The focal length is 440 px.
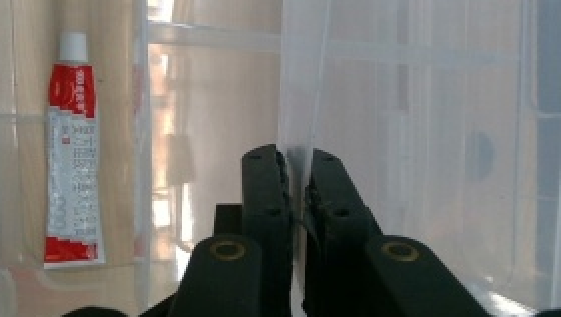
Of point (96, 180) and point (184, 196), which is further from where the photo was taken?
point (184, 196)

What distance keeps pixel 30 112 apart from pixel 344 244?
0.736 feet

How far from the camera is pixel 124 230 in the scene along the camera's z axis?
10.50 inches

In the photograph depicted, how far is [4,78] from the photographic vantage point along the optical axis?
0.231 metres

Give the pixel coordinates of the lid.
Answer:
[426,114]

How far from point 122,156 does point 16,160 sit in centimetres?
5.9

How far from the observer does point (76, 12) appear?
245mm

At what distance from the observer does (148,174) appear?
271 mm

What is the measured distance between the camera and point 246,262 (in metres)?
0.068

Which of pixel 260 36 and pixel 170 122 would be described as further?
pixel 260 36

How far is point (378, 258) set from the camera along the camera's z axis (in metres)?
0.070

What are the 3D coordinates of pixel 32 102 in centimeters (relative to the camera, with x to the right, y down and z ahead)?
(-14.1, -3.2, 23.6)

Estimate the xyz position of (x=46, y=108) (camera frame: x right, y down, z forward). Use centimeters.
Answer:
(-13.2, -2.8, 23.4)

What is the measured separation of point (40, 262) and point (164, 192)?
0.083 metres

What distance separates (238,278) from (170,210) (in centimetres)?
22.5

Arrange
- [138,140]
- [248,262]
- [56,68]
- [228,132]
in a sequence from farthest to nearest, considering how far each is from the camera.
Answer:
[228,132], [138,140], [56,68], [248,262]

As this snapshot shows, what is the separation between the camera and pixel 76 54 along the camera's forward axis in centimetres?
23.1

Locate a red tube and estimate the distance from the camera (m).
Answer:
(70, 154), 0.236 m

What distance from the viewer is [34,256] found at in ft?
0.798
